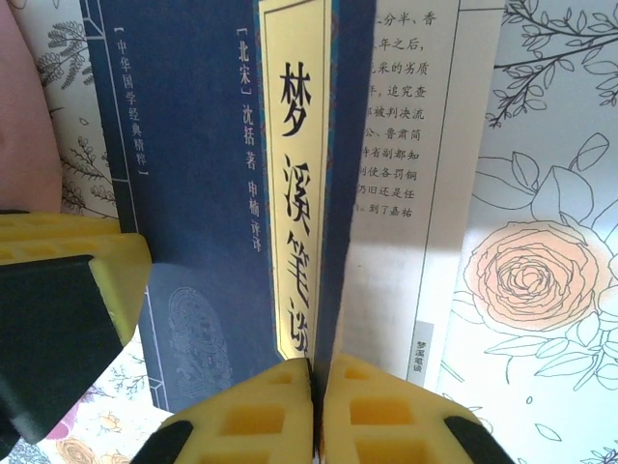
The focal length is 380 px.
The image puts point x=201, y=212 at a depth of 134 millimeters.
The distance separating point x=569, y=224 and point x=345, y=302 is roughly 76 millimeters.
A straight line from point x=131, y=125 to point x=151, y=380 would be 121 millimeters long.
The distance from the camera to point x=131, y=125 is 134 millimeters.
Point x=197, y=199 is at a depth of 133 millimeters.
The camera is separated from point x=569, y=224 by 107 millimeters.
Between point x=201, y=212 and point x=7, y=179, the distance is 77 millimeters.
